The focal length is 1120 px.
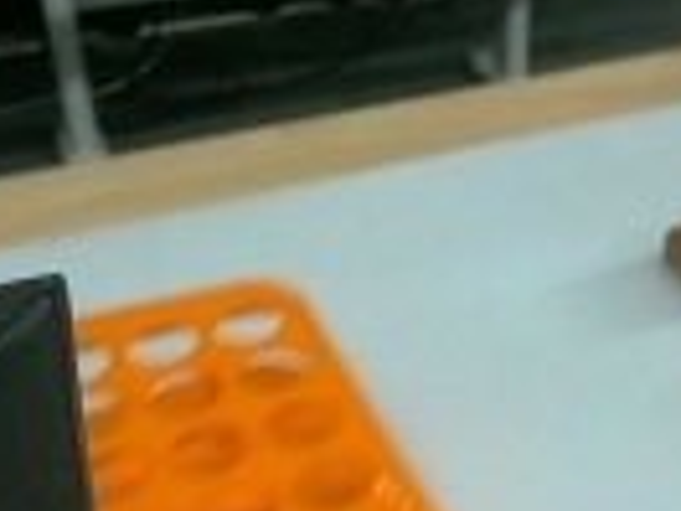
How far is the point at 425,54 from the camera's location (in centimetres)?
220.5

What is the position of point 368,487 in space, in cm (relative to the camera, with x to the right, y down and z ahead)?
(0.7, 5.2, 25.1)

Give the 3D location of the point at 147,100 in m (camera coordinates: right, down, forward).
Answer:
(-0.329, -0.271, 2.064)

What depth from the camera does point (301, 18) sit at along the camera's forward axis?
2.368m

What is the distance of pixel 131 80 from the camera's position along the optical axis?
2.116 m

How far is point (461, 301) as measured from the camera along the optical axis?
0.394 meters

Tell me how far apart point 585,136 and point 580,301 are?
13.4cm

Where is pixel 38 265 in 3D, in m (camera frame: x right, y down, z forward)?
(-0.106, 0.004, 0.428)

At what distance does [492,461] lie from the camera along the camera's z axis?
1.063 ft

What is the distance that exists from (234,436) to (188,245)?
0.178 metres

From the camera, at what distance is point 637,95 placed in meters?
0.587

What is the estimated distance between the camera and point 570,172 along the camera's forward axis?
0.473 metres

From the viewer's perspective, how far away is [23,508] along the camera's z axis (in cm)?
8.3

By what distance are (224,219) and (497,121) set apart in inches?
6.92

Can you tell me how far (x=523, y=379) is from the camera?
1.168 ft
